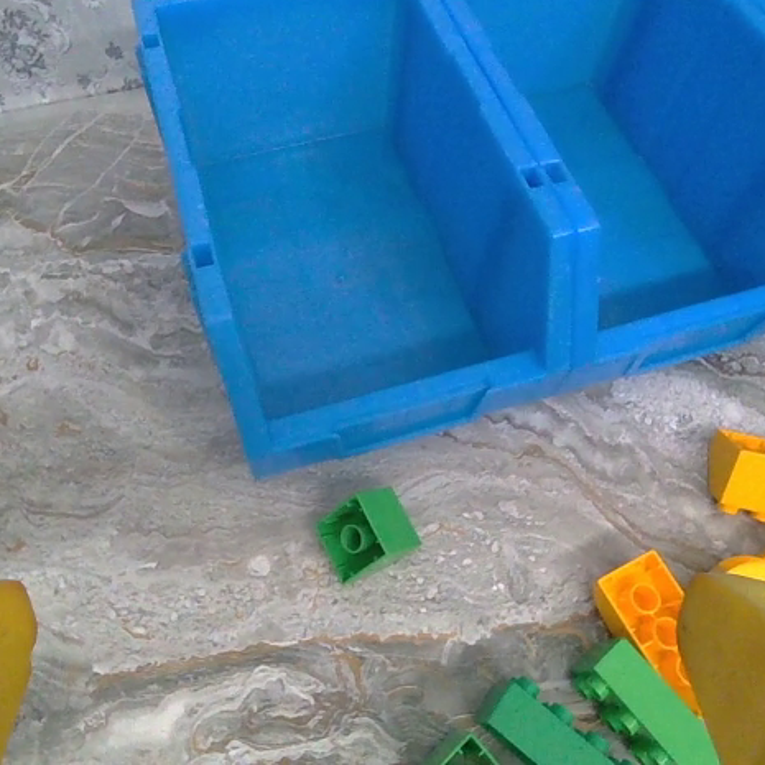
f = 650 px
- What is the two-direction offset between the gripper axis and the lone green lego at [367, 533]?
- right by 8 mm, then down by 122 mm
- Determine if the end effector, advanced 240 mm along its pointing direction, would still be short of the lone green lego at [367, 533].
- no
